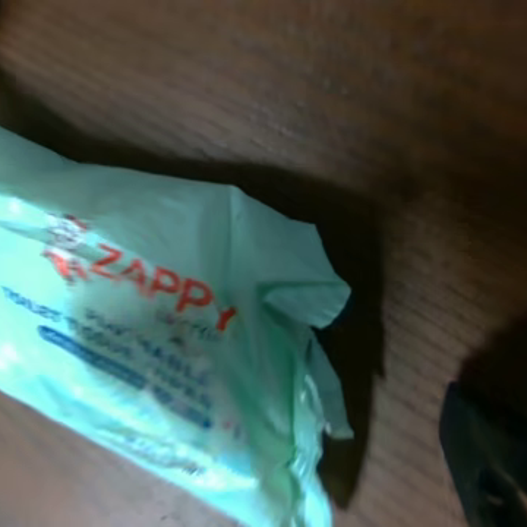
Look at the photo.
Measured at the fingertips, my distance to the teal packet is 3.2 cm.
